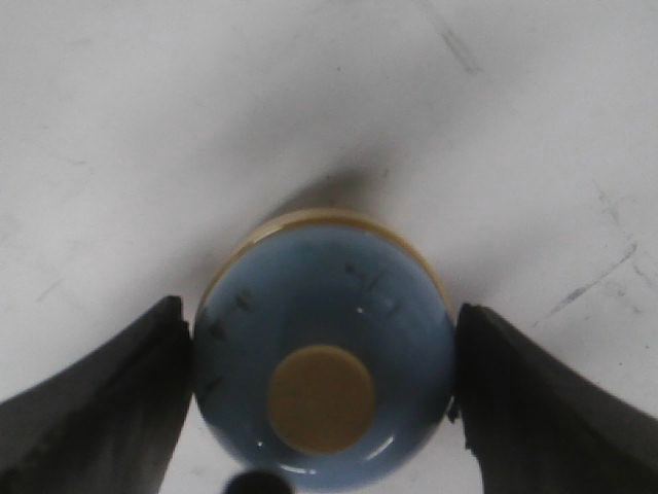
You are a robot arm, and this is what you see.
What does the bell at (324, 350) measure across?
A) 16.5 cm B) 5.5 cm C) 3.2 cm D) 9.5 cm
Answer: B
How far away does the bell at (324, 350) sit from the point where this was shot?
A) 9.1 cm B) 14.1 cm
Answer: A
